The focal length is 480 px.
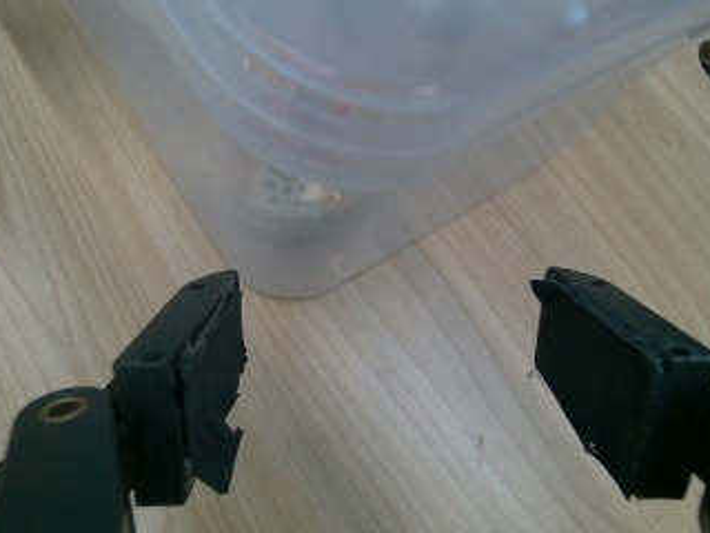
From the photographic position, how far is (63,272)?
16.0 cm

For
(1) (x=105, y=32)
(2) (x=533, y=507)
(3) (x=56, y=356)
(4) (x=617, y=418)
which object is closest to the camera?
(4) (x=617, y=418)

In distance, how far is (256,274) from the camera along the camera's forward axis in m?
0.169

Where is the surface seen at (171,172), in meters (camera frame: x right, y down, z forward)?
(-0.069, -0.036, 0.182)

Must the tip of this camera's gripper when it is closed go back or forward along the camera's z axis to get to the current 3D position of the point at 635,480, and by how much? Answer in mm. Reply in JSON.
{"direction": "back", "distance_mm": 40}

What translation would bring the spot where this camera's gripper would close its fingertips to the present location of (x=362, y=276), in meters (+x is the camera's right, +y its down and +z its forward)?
(-0.005, -0.003, 0.075)

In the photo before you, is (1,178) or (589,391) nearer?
(589,391)

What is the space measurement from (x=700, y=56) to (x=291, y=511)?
1.166 feet

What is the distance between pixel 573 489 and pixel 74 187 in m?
0.213

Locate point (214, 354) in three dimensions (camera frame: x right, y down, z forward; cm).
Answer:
(-2.3, 1.5, 8.0)

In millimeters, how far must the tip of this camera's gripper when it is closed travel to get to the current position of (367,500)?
84

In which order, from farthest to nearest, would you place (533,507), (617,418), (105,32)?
(105,32), (533,507), (617,418)

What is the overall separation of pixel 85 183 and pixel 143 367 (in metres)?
0.135

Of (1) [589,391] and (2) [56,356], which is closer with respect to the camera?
(1) [589,391]

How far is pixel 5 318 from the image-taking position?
0.492ft

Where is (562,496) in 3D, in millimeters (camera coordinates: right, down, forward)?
(76, 84, 176)

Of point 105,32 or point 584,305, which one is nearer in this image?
point 584,305

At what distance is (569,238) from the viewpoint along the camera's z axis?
0.221m

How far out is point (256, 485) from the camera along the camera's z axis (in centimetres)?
15.2

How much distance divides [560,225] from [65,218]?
203mm

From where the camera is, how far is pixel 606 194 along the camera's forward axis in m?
0.238

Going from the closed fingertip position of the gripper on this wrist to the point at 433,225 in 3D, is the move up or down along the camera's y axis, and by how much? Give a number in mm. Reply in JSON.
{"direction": "up", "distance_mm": 24}

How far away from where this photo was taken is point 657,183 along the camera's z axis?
250 mm

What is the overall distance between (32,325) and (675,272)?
10.57 inches

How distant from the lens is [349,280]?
0.608ft

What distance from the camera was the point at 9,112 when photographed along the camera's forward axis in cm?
17.5

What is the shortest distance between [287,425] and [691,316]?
19.1 centimetres
